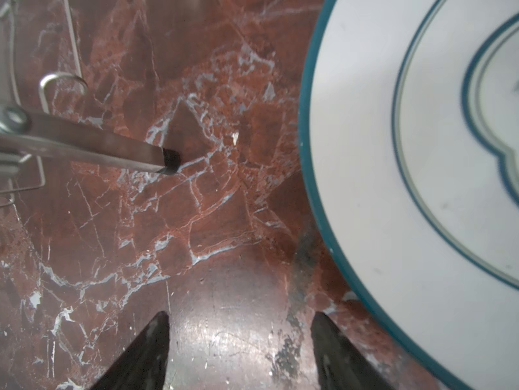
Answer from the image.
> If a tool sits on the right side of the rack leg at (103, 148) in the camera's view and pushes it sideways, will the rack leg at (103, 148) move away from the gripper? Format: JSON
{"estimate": "yes"}
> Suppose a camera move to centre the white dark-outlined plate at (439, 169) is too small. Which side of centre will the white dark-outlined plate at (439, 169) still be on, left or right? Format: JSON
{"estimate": "right"}
